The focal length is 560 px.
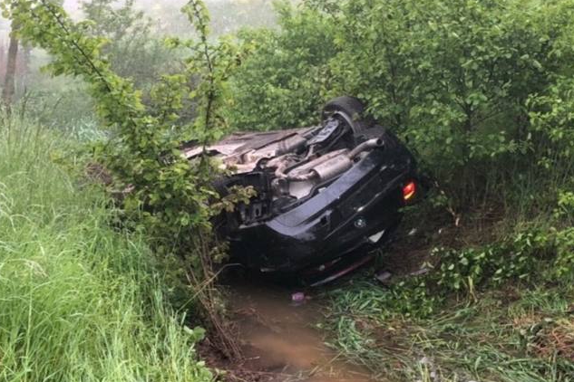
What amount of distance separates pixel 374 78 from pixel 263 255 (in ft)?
7.27

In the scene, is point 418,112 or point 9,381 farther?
point 418,112

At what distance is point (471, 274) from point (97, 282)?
2.95m

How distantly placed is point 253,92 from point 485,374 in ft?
17.1

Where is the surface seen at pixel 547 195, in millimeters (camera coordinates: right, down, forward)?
(2226, 43, 4844)

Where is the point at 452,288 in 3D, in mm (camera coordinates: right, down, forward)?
(1363, 801, 4643)

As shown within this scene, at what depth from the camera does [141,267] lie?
3.74 m

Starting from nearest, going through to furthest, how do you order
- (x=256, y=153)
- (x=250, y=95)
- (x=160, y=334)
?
(x=160, y=334), (x=256, y=153), (x=250, y=95)

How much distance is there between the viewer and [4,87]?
11132mm

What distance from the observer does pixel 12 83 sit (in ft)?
35.8

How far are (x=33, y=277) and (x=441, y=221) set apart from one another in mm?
4115

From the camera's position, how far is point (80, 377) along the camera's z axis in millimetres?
2495

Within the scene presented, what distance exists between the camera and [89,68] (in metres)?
3.42

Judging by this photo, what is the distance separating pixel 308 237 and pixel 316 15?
4.17m

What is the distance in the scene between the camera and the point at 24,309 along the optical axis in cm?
253

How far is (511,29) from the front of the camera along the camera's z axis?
481cm

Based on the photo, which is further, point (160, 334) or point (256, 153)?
point (256, 153)

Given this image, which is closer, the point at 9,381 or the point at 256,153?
the point at 9,381

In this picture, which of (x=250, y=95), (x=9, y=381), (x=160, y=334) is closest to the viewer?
(x=9, y=381)

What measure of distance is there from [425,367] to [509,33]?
288 centimetres

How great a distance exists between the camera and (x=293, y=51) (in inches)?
313

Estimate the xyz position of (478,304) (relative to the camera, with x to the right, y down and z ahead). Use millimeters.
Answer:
(1495, 889, 4416)

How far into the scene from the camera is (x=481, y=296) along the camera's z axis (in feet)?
14.7
